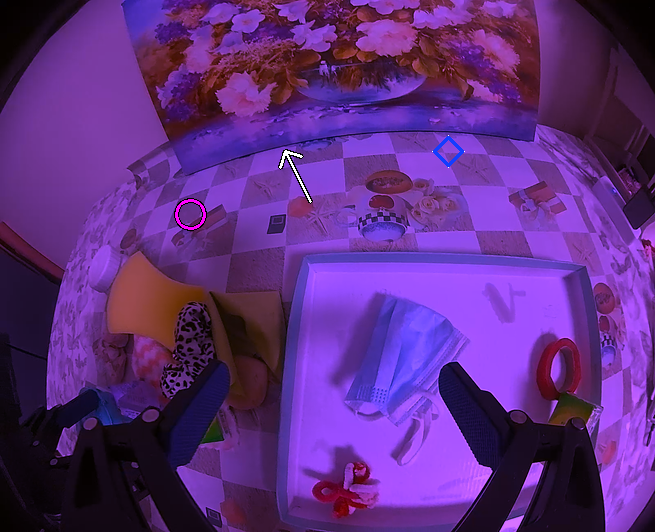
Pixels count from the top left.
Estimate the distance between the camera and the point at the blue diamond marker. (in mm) 269 millimetres.
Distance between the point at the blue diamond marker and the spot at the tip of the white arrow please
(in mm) 225 millimetres.
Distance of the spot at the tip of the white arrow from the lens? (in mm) 318 millimetres.
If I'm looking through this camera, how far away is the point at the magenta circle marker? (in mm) 310 millimetres.
